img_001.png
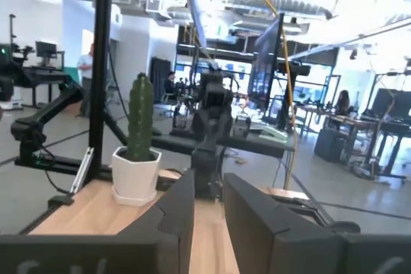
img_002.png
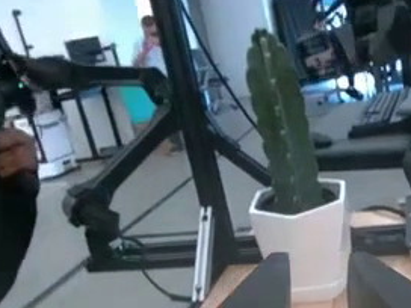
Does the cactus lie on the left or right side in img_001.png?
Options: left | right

left

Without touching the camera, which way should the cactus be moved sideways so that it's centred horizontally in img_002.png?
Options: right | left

left

